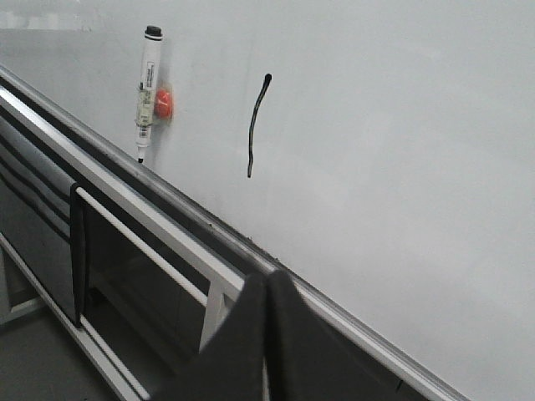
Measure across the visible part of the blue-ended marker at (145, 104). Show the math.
Real span ≈ 13.4 cm
Endpoints: (139, 162), (154, 27)
Apparent span = sqrt((154 - 139)^2 + (162 - 27)^2) = 136 px
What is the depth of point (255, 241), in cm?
36.4
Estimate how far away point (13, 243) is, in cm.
85.4
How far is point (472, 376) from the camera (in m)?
0.258
